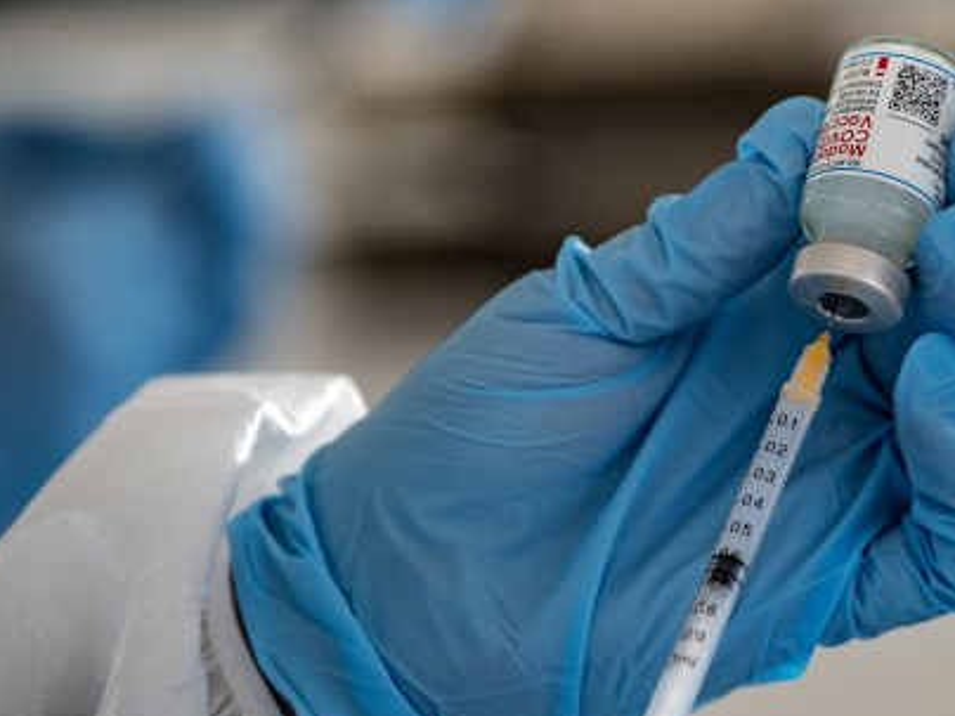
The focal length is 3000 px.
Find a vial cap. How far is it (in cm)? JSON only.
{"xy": [849, 287], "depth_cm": 49.9}
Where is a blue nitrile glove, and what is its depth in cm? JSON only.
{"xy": [648, 450], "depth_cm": 54.4}
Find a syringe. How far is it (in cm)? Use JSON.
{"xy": [738, 544], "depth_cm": 52.4}
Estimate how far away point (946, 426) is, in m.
0.51
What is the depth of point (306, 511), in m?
0.55
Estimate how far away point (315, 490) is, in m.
0.56
